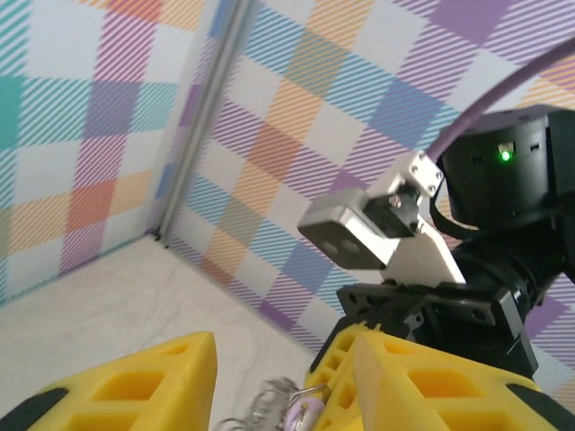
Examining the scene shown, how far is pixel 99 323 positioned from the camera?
0.561m

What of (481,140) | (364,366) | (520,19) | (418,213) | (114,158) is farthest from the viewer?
(114,158)

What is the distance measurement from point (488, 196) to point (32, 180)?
521 mm

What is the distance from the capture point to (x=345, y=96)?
606mm

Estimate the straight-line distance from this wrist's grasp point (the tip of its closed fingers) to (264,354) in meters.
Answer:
0.608

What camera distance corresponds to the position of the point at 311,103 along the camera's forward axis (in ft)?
2.074

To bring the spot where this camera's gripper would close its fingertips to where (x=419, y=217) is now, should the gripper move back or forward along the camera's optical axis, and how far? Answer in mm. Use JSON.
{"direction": "forward", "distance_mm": 75}

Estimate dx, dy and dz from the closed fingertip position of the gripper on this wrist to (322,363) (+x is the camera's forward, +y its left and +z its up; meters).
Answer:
(0.090, -0.020, -0.041)

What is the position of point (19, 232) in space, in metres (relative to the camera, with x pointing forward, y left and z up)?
(0.490, 0.369, -0.022)

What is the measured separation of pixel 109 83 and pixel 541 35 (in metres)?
0.599

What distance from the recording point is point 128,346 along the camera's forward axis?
0.552m

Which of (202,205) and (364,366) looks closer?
(364,366)

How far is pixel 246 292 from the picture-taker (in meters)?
0.816

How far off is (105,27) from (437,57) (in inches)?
18.42

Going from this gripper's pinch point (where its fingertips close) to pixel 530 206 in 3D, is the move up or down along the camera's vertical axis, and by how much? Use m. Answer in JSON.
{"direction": "up", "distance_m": 0.041}

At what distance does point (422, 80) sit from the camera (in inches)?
21.79

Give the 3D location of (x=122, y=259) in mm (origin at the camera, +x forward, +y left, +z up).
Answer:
(694, 315, -84)

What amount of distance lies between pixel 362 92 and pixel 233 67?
0.821 ft

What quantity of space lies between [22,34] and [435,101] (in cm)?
54.5

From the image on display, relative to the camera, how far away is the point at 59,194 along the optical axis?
0.518 metres

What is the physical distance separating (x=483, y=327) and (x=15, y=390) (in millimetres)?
537

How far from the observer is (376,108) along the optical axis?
0.592 metres

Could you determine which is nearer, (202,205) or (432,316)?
(432,316)

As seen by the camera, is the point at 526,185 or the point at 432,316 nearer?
the point at 432,316

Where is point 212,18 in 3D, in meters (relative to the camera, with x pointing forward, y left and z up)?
(0.591, 0.118, 0.335)

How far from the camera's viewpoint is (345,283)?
0.713 m

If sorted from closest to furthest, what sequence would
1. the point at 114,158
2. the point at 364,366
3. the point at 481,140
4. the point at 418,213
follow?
the point at 364,366 → the point at 418,213 → the point at 481,140 → the point at 114,158
